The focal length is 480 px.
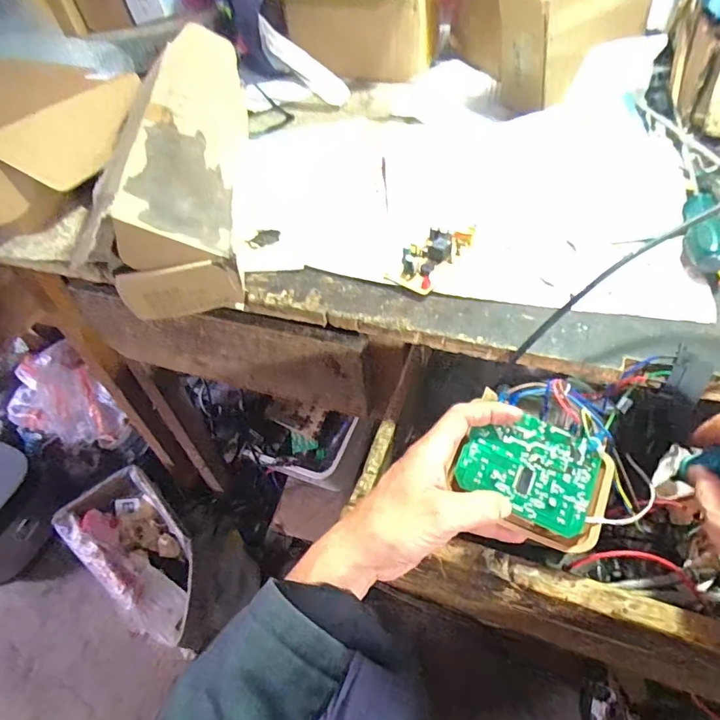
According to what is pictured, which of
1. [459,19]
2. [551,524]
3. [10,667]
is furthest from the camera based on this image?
[10,667]

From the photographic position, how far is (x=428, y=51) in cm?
71.0

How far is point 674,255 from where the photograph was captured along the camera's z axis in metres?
0.435

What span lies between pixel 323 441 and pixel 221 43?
680 mm

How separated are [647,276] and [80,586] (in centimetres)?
127.8

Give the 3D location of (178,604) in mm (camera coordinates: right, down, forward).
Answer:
(-369, 495, 964)

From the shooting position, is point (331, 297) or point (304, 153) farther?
point (304, 153)

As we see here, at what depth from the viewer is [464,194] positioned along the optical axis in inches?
21.40

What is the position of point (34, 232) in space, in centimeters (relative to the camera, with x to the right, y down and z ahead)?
(-39.6, -15.5, 57.8)

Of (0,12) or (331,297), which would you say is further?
(0,12)

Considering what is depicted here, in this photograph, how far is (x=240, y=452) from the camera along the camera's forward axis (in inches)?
39.78

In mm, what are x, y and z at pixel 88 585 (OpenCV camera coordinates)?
(-623, 518, 1092)

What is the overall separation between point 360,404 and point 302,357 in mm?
93

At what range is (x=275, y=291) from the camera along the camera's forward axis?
45.3 centimetres

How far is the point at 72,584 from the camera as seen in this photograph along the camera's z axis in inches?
43.09

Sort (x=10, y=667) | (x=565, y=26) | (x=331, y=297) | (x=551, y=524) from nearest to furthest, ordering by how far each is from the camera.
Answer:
(x=551, y=524)
(x=331, y=297)
(x=565, y=26)
(x=10, y=667)

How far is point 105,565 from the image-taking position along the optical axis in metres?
0.941

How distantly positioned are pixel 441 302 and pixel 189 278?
0.717 ft

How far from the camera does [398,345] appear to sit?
512 millimetres

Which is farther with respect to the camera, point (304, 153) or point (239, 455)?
point (239, 455)

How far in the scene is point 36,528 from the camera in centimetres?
110.3

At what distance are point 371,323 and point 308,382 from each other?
19.1 centimetres

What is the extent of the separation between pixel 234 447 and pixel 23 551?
581 millimetres
